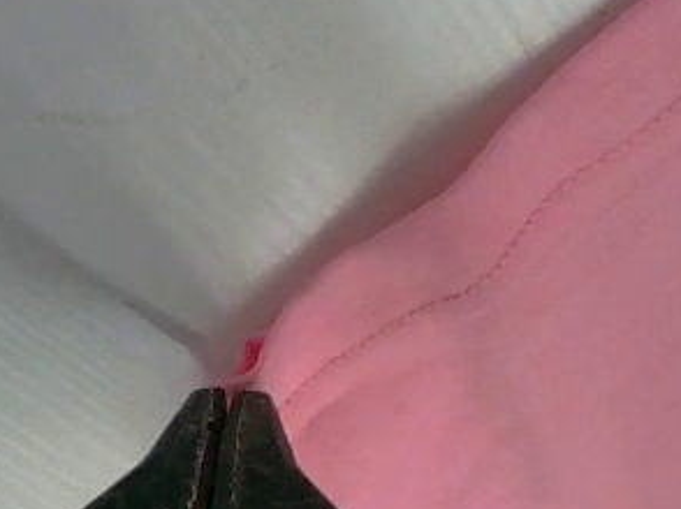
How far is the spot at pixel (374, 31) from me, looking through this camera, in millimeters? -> 131 mm.
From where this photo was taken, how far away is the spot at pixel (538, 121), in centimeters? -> 14.1 cm.
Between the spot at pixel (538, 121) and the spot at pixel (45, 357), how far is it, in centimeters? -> 9.0 cm.
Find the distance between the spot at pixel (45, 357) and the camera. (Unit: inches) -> 6.1 in.
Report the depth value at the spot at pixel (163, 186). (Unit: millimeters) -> 139 mm.
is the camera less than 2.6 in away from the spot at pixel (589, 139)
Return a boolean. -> False
